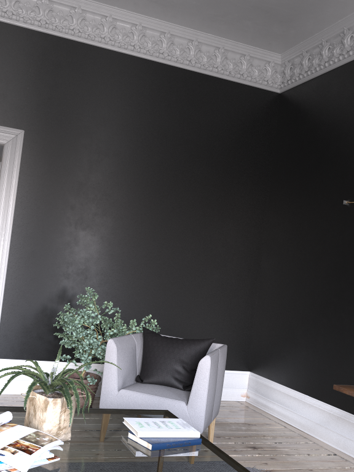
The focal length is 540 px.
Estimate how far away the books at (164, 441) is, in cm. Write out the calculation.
Edge pixels: (128, 437), (200, 444)
Physical span: about 33.3 cm
Apparent span = sqrt((200 - 128)^2 + (444 - 437)^2) = 72 px
Depth = focal length * physical span / apparent span = 540 * 33.3 / 72 = 249.8 cm
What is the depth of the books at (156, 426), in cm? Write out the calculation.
Edge pixels: (127, 427), (194, 428)
Physical span: about 31.8 cm
Apparent span = sqrt((194 - 127)^2 + (428 - 427)^2) = 67 px
Depth = focal length * physical span / apparent span = 540 * 31.8 / 67 = 256.3 cm
